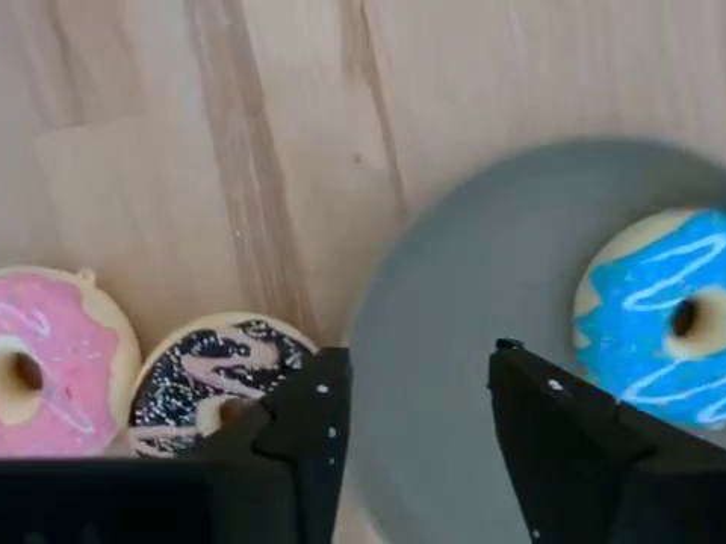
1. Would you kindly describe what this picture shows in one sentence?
A black gripper is held above a wooden surface with a pink donut and a dark brown donut on the left, and a blue donut on a round plate on the right.
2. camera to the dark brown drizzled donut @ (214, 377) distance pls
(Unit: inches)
7.0 in
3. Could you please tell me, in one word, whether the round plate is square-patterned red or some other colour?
Grey
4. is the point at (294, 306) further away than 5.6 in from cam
Yes
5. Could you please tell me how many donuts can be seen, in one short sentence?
There are three donuts.
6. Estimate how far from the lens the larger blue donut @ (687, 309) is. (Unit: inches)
7.5 in
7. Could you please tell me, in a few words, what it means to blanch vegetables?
Boiling briefly, then cooling quickly.
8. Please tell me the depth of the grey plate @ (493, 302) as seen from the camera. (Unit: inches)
7.9 in
